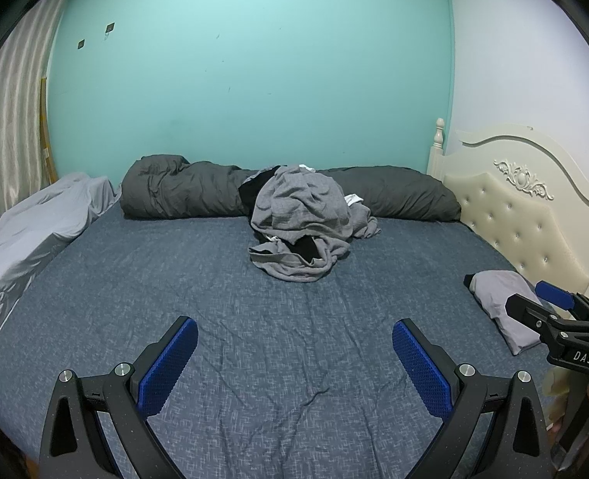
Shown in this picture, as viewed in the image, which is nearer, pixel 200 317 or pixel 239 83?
pixel 200 317

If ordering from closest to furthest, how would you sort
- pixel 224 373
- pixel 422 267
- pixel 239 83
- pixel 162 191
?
1. pixel 224 373
2. pixel 422 267
3. pixel 162 191
4. pixel 239 83

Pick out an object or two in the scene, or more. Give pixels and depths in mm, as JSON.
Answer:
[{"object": "long dark grey rolled duvet", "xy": [169, 190], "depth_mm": 903}]

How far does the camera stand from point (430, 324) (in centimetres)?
54.3

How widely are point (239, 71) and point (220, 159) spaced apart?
518 mm

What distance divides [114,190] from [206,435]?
1404mm

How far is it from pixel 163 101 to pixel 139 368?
4.750 feet

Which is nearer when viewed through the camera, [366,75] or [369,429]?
[369,429]

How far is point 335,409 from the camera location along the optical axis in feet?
1.18

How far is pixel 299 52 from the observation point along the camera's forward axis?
100.2 centimetres

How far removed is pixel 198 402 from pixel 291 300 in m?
0.35

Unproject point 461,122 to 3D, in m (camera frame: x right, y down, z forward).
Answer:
(1.039, -0.738, 1.075)

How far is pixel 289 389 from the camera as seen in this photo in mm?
400

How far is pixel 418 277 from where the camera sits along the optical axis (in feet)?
2.38

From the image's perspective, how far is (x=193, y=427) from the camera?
289mm

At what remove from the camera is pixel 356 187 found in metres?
1.07

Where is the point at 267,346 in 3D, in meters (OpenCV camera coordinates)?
(-0.059, 0.232, 0.475)

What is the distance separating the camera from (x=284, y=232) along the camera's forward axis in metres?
0.79
